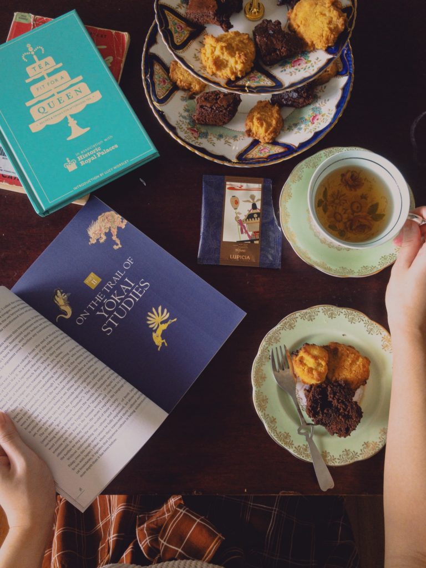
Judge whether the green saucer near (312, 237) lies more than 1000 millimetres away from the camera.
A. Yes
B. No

B

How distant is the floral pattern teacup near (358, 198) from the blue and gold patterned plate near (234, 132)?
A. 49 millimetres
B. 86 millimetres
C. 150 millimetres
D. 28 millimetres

C

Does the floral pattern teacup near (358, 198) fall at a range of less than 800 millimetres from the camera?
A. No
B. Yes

B

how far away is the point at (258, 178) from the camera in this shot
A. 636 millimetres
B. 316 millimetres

A

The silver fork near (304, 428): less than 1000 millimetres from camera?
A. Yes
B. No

A

